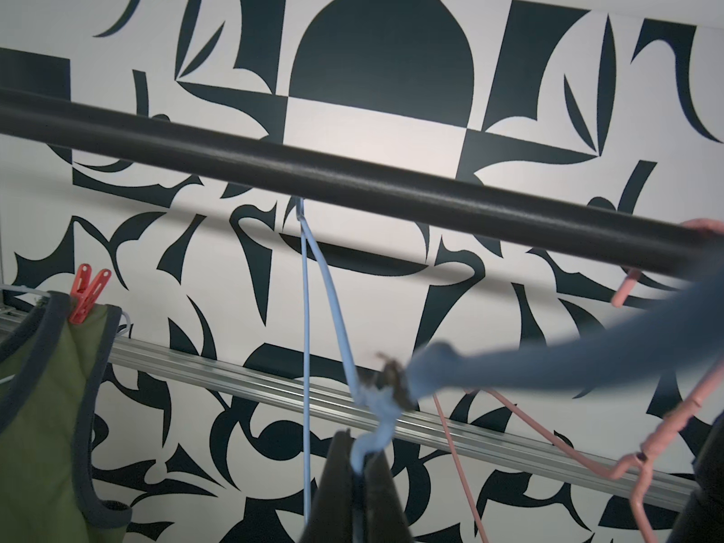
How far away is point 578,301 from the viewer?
401mm

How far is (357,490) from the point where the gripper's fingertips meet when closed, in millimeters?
23

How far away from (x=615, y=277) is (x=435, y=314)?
0.233 metres

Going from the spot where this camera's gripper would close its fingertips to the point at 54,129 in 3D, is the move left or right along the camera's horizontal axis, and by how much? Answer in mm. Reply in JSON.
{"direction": "left", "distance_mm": 141}

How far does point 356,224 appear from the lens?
42.0cm

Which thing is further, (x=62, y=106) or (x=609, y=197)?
(x=609, y=197)

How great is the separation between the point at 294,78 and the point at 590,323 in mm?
495

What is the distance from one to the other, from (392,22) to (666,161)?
364 millimetres

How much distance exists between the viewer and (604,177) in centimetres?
36.7

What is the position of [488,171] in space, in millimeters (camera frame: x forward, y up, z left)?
(384, 118, -161)

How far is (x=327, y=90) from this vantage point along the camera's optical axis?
391mm

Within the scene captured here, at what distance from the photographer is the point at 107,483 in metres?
0.573

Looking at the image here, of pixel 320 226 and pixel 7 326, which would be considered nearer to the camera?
pixel 320 226

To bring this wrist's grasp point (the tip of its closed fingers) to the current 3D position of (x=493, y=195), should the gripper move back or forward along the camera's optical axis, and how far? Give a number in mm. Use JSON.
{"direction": "forward", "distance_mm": 35}

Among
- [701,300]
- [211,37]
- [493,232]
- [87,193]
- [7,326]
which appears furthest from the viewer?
[7,326]

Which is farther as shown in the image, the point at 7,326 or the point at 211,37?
the point at 7,326

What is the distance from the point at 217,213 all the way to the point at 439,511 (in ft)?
1.827

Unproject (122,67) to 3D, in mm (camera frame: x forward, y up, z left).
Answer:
(421, 259, 325)

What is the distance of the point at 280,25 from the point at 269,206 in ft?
0.686

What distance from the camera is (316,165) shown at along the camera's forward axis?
0.133m

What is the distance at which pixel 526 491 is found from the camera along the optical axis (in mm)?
462

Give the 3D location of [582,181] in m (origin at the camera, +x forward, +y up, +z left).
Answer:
(0.371, 0.104, -0.273)

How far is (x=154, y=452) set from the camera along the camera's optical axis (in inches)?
21.55

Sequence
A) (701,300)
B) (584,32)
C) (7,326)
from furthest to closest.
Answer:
(7,326)
(584,32)
(701,300)

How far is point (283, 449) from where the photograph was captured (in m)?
0.513

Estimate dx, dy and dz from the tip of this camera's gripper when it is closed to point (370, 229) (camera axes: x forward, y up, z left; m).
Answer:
(0.324, 0.105, -0.009)

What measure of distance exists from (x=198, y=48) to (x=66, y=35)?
0.633ft
